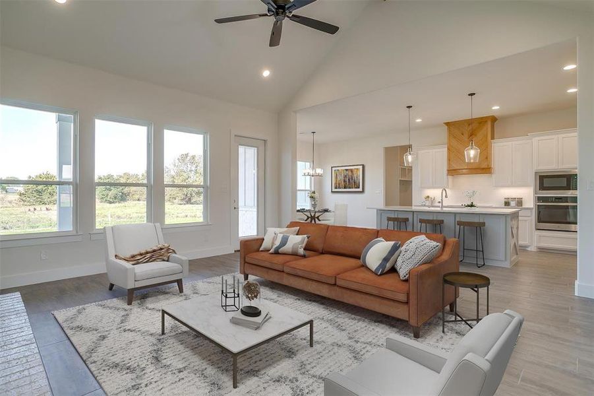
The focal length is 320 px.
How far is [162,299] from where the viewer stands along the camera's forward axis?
145 inches

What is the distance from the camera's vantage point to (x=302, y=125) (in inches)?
333

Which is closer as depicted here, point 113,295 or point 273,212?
point 113,295

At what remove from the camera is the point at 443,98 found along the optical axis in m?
5.97

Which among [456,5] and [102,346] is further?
[456,5]

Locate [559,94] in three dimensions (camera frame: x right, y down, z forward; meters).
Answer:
(4.78, -1.89, 5.77)

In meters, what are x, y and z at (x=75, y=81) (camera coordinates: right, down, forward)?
(-3.25, -1.71, 4.64)

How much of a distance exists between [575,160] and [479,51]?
12.5 feet

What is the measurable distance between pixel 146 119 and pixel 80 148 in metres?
1.12

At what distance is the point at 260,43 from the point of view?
5328 millimetres

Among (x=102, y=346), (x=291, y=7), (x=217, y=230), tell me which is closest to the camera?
(x=102, y=346)

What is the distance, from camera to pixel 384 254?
10.3 ft

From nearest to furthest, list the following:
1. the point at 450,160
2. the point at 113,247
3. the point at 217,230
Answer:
the point at 113,247 < the point at 217,230 < the point at 450,160

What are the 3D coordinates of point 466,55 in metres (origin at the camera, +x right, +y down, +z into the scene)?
(2.34, -1.97, 4.37)

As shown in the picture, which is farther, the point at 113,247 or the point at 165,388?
the point at 113,247

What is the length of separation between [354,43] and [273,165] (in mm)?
2966

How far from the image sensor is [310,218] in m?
8.12

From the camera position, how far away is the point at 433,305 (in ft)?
9.29

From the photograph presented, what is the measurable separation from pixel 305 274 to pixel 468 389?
2638mm

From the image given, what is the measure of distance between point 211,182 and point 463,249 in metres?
4.91

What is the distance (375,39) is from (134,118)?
423 centimetres

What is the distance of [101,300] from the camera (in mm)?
3609

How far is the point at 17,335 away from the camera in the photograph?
2.53 metres
